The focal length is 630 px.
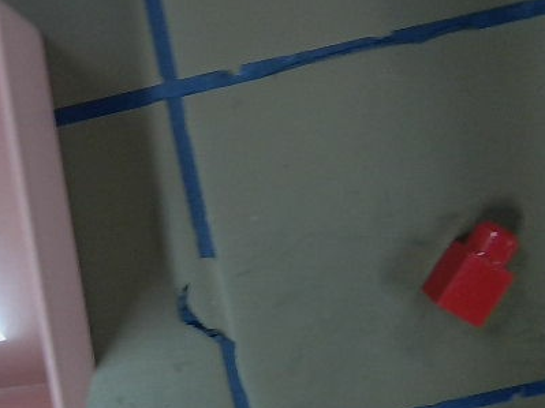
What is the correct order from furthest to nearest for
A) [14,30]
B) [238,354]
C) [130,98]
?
1. [238,354]
2. [130,98]
3. [14,30]

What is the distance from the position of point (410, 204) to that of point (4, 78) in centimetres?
24.3

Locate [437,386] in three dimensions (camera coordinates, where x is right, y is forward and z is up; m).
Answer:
(0.108, 0.418, -0.121)

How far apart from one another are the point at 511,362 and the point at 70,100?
0.325 meters

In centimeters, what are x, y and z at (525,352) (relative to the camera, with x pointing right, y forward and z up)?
(16.4, 41.8, -9.7)

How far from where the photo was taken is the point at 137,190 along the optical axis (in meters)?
0.380

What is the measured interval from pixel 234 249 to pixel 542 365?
0.217 m

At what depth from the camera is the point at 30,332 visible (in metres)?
0.389

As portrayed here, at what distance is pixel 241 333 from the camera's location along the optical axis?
401mm

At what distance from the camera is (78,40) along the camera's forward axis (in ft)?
1.186

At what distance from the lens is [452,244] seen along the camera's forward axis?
15.64 inches

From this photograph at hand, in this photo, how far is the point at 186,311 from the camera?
1.299 feet

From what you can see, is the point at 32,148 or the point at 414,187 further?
the point at 414,187

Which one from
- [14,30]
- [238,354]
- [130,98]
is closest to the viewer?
[14,30]

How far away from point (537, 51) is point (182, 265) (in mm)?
247

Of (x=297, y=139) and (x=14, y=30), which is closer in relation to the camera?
(x=14, y=30)

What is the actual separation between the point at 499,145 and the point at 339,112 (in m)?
0.100

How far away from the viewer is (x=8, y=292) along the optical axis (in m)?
0.384

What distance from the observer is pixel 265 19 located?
1.206 ft

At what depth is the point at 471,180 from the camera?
39.4 centimetres

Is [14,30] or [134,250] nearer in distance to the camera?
[14,30]

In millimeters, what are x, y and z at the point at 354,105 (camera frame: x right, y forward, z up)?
(48, 381, 58)

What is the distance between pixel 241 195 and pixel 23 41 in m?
0.149
